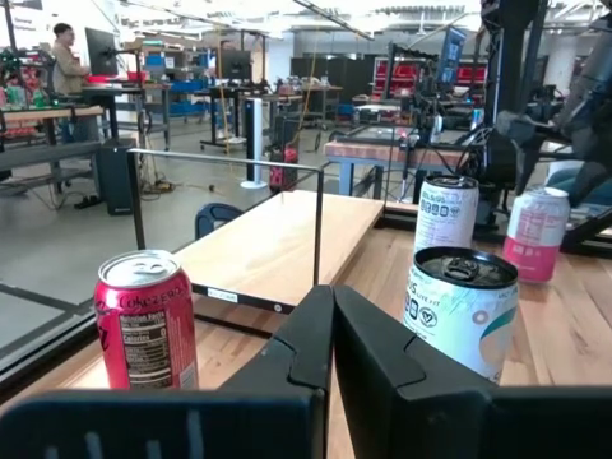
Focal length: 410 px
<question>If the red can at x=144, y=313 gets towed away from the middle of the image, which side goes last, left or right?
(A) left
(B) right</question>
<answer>(B) right</answer>
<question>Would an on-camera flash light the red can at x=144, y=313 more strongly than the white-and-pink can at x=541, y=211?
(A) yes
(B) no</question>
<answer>(A) yes</answer>
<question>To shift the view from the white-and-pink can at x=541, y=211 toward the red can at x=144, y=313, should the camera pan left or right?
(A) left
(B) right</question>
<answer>(A) left</answer>
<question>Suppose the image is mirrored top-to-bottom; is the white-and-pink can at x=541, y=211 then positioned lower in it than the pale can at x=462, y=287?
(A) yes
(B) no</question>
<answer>(A) yes</answer>
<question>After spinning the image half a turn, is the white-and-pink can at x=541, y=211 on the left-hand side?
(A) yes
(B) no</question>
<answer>(A) yes</answer>
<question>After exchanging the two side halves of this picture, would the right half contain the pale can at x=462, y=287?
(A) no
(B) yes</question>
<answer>(A) no</answer>
